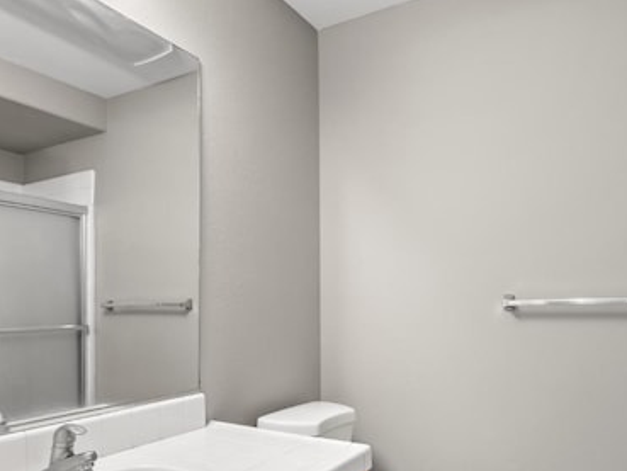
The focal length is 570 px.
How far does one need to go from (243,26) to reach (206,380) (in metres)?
1.25

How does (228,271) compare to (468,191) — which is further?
(468,191)

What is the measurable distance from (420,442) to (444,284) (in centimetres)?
62

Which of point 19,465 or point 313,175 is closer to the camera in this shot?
point 19,465

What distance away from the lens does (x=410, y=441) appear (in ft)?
7.43

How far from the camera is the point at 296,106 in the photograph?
7.92ft

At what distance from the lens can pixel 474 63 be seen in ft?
7.60

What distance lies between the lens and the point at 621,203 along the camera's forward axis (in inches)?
80.5

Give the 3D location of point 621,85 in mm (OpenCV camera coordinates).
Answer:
(979, -472, 2091)

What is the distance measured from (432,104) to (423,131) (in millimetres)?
105

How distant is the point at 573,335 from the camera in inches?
81.2

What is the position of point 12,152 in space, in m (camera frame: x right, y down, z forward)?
(-0.68, -0.19, 1.23)

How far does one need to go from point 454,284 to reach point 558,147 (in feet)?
1.90

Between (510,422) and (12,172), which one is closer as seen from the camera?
(12,172)

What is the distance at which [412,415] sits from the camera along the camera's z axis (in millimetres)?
2269

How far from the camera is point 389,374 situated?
2.32m

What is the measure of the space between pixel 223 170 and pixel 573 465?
1546mm

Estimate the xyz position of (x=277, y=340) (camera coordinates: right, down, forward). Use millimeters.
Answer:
(-141, 405, 2160)

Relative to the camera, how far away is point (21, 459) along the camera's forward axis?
112 cm

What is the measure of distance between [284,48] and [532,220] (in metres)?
1.14

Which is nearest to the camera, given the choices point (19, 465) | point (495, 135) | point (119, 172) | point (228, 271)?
point (19, 465)

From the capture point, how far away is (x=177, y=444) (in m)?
1.47

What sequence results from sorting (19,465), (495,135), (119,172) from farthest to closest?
1. (495,135)
2. (119,172)
3. (19,465)
